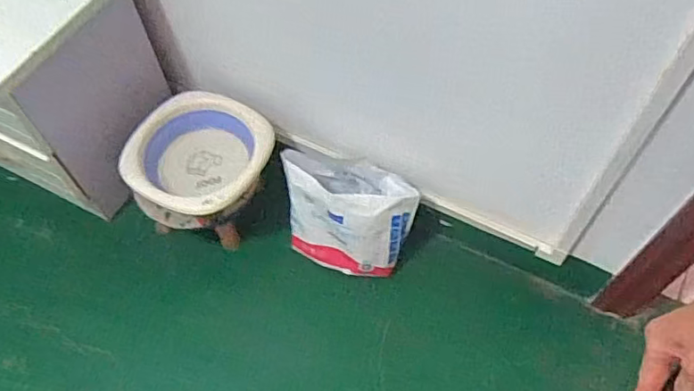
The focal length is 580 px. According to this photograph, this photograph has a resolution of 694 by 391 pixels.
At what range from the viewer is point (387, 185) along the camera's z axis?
1165 millimetres

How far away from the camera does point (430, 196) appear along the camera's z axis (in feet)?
3.81

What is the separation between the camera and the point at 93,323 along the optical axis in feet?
3.90

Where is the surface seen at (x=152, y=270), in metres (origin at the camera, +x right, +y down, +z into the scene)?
(-0.418, 0.162, 1.241)

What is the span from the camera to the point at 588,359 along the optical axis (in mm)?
1140

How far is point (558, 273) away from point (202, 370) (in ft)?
2.48

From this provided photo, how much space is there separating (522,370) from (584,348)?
134mm

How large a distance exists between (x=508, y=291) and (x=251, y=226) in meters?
0.57

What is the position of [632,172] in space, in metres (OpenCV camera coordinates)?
(0.424, -0.034, 0.859)

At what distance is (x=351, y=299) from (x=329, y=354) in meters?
0.12

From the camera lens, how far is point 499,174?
1.00m

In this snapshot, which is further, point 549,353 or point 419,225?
point 419,225

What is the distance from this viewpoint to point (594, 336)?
115.7cm

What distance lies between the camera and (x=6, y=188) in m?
1.35

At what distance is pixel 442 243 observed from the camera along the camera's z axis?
49.70 inches

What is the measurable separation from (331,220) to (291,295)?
0.20 m

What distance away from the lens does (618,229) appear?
0.97m

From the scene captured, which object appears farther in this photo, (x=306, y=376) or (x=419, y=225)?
(x=419, y=225)

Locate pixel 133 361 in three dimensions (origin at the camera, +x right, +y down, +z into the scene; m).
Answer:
(-0.423, 0.330, 1.147)

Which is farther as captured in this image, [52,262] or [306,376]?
[52,262]

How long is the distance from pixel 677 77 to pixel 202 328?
939 mm
